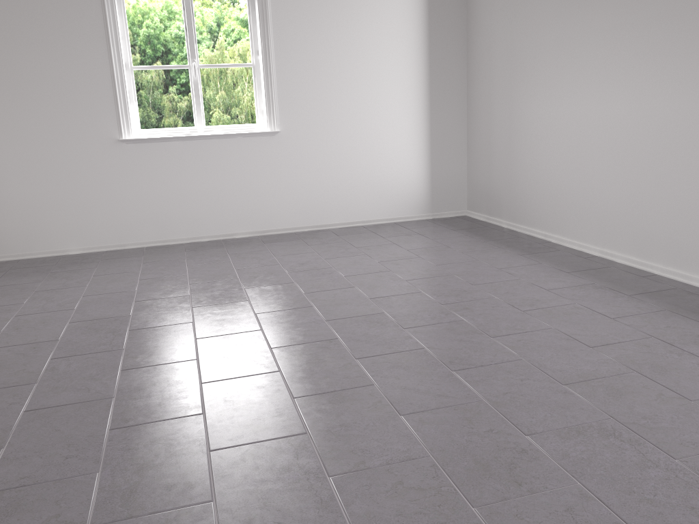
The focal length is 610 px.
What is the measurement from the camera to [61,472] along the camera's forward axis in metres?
1.73

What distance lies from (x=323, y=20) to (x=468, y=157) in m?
1.74

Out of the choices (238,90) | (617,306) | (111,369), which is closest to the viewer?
(111,369)

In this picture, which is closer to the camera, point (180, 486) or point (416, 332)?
point (180, 486)

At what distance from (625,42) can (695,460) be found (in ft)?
8.69

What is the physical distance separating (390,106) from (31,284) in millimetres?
3117

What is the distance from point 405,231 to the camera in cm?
499

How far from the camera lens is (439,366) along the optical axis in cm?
232

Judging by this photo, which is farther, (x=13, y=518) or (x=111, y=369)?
(x=111, y=369)

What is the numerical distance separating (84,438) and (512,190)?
3782 millimetres

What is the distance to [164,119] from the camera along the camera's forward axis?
16.1 feet

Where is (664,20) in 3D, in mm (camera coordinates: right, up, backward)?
(1659, 1271, -3188)

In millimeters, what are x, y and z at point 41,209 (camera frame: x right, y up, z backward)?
(-2352, 398, -4619)

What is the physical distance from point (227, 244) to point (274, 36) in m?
1.70

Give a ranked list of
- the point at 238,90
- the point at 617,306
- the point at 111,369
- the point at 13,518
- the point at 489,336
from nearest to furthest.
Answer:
the point at 13,518 → the point at 111,369 → the point at 489,336 → the point at 617,306 → the point at 238,90

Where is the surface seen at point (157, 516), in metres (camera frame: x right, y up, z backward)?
(-0.48, -0.64, -1.51)

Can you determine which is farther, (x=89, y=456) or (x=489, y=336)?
(x=489, y=336)

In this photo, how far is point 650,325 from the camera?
263cm

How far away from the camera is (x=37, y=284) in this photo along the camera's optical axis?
12.6 ft

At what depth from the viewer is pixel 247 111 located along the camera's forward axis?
200 inches

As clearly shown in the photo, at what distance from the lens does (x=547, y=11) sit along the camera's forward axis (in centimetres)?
414

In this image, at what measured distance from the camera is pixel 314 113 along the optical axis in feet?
16.5

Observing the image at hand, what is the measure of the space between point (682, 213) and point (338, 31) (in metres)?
3.03
